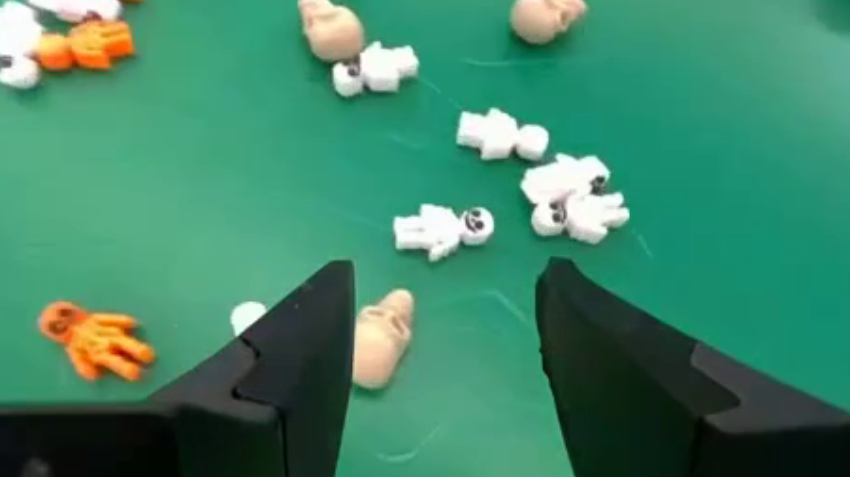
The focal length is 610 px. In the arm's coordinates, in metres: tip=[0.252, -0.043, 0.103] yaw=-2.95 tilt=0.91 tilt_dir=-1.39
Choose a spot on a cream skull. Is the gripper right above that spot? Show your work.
Cream skull: pixel (385, 336)
Going straight down, the gripper lands at: (419, 413)
Error right in the image ~ -0.011 m
Error up in the image ~ 0.019 m
Image right, in the arm's axes = (cos(yaw), sin(yaw)) = (cos(-2.95), sin(-2.95)) = (-0.982, -0.190)
Image up, in the arm's axes = (-sin(yaw), cos(yaw)) = (0.190, -0.982)
Move = error right * image right + error up * image up = -0.011 * (-0.982, -0.190) + 0.019 * (0.190, -0.982) = (0.014, -0.017) m
Goal = tip + move = (0.252, -0.043) + (0.014, -0.017) = (0.266, -0.060) m
Distance to move = sqrt(0.014**2 + (-0.017)**2) = 0.022 m
Lined up (within 0.02 m)? 0.022 >= 0.02, so no
